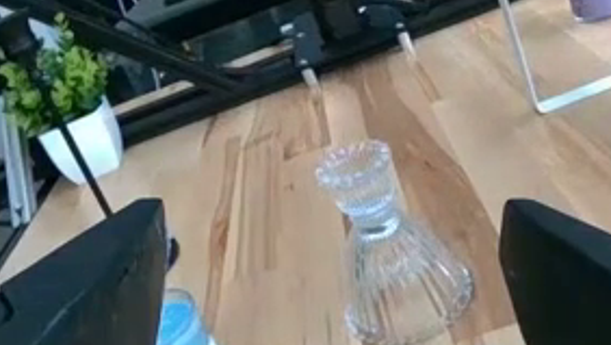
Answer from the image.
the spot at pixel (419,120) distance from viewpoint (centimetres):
57.6
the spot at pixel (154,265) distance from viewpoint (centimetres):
9.9
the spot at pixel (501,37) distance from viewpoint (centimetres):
66.0
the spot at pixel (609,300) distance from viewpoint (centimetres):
8.1
